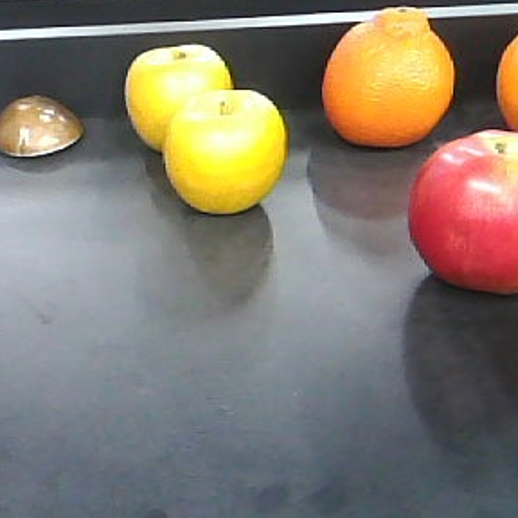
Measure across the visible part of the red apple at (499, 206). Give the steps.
Actual size ≈ 8.9 cm
Edges: (487, 290), (510, 131)
Size in the image = √((510 − 487)² + (290 − 131)²) = 161 px
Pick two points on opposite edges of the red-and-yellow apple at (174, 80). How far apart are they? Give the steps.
Actual size ≈ 8.1 cm
Edges: (130, 120), (209, 49)
Size in the image = √((209 − 130)² + (120 − 49)²) = 106 px
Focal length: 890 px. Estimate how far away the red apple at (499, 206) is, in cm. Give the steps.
Depth = focal length × actual size ÷ size in the image = 890 × 8.9 ÷ 161 = 49.2 cm
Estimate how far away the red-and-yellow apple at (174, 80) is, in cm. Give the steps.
Depth = focal length × actual size ÷ size in the image = 890 × 8.1 ÷ 106 = 68.0 cm
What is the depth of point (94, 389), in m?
0.473
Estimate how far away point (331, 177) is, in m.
0.667
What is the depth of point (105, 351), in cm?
50.1
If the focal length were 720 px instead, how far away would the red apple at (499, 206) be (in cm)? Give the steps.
Depth = focal length × actual size ÷ size in the image = 720 × 8.9 ÷ 161 = 39.8 cm
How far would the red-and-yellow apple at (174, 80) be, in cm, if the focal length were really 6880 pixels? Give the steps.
Depth = focal length × actual size ÷ size in the image = 6880 × 8.1 ÷ 106 = 525.7 cm
